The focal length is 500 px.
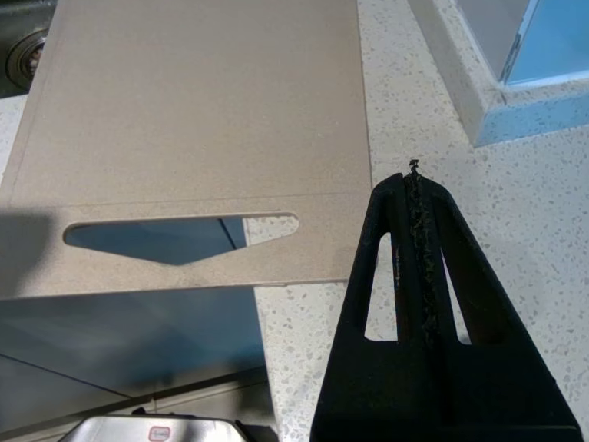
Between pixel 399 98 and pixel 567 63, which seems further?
pixel 399 98

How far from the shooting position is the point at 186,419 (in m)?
0.895

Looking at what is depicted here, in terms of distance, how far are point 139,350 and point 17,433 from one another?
53.1 centimetres

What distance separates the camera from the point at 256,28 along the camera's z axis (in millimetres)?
412

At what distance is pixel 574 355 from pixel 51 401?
3.086 ft

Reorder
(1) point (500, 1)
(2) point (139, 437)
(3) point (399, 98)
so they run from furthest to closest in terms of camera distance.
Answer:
1. (2) point (139, 437)
2. (3) point (399, 98)
3. (1) point (500, 1)

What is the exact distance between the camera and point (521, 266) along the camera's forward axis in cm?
30.3

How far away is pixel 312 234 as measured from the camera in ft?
1.068

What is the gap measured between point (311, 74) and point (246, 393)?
98.2cm

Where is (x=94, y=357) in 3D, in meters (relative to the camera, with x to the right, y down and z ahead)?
(-0.296, 0.203, 0.791)

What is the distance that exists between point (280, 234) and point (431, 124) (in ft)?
0.456

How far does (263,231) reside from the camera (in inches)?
13.18

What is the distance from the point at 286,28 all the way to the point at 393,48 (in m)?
0.091

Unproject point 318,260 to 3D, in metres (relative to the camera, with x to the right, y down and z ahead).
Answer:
(0.016, 0.025, 0.317)

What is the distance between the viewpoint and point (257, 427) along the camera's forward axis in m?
0.985

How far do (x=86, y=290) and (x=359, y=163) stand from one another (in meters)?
0.193

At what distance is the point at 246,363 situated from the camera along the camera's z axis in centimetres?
109.7

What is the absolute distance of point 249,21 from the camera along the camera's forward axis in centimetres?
41.6

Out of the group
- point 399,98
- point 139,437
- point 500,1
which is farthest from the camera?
point 139,437

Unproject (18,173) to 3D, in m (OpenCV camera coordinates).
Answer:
(-0.192, -0.034, 0.374)

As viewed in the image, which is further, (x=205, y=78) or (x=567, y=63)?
(x=205, y=78)

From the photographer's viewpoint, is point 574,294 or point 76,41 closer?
point 574,294

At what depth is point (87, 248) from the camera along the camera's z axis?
0.357 meters
